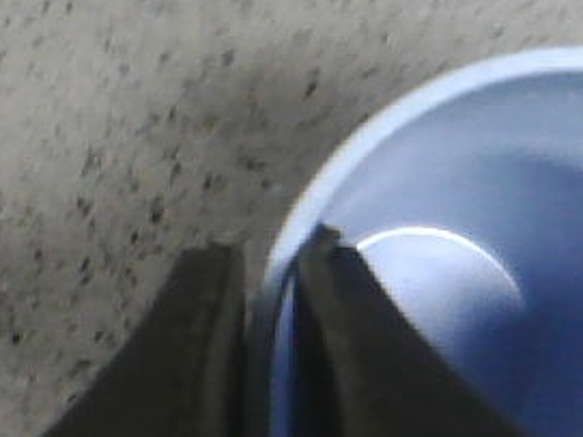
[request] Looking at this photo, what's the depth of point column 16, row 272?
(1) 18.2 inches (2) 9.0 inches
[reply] (2)
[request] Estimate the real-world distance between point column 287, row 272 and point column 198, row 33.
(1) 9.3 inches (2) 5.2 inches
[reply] (2)
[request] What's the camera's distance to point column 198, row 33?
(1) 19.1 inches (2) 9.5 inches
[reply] (2)
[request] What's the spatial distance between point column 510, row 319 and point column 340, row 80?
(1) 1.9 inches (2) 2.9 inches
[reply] (2)
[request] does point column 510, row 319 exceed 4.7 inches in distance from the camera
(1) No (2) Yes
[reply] (2)
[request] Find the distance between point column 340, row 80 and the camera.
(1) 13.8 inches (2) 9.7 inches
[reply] (2)
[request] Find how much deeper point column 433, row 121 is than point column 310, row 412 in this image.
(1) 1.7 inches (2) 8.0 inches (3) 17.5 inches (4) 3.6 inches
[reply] (1)
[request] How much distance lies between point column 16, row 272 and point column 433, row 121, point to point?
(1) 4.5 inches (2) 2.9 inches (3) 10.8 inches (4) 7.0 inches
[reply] (1)
